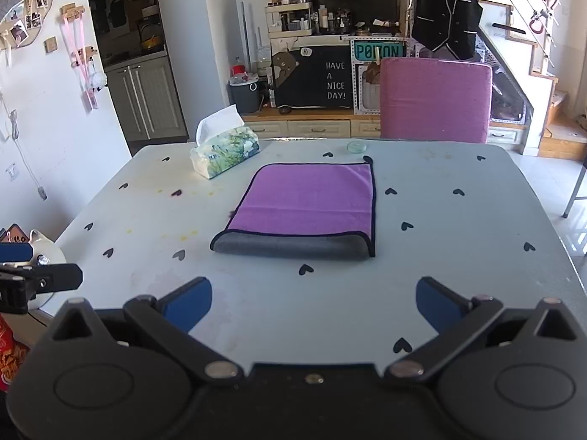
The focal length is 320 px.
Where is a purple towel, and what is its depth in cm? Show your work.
Location: (327, 201)
Edges: (239, 203), (374, 209)
Apparent size = sqrt((374 - 239)^2 + (209 - 203)^2) = 135 px
True size ≈ 29.5 cm
Distance = focal length * true size / apparent size = 320 * 29.5 / 135 = 69.9 cm
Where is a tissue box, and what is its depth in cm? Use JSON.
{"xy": [230, 147], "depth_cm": 80.2}
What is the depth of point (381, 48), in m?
1.96
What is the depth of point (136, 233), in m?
0.64
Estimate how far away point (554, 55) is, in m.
2.00
